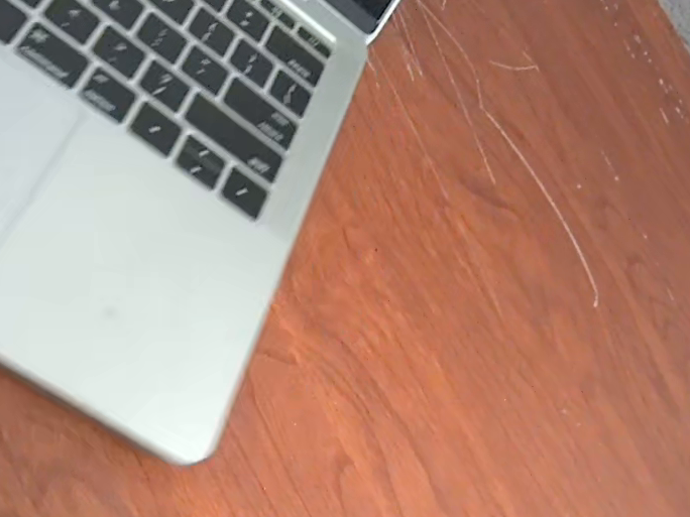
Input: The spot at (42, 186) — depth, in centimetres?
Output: Approx. 21.1 cm.
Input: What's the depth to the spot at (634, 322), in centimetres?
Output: Approx. 38.6 cm.
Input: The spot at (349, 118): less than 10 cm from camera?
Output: No.
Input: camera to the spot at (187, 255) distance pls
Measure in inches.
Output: Approx. 9.1 in.
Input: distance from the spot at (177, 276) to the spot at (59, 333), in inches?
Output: Approx. 1.8 in.
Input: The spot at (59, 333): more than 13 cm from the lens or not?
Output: Yes.
